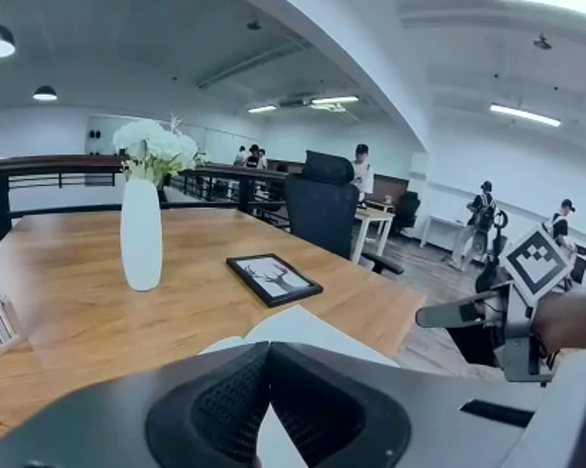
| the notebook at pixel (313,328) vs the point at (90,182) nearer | the notebook at pixel (313,328) |
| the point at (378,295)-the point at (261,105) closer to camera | the point at (378,295) |
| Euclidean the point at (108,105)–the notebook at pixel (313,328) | 6360 millimetres |
